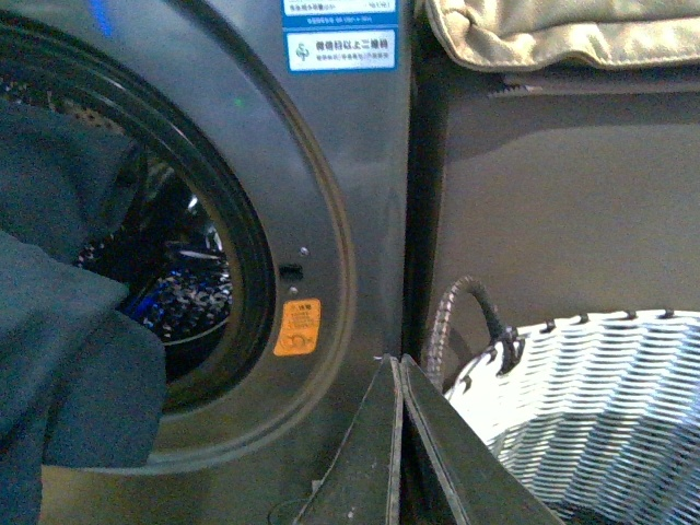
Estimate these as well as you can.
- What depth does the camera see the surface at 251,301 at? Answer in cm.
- Approx. 36.0 cm.
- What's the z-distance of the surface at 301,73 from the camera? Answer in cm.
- Approx. 25.5 cm.
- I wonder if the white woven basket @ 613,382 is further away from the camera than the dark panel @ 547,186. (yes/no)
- Yes.
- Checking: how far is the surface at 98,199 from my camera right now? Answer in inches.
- Approx. 13.0 in.
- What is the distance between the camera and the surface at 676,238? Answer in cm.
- Approx. 33.6 cm.
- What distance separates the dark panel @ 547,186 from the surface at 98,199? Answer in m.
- Approx. 0.337 m.
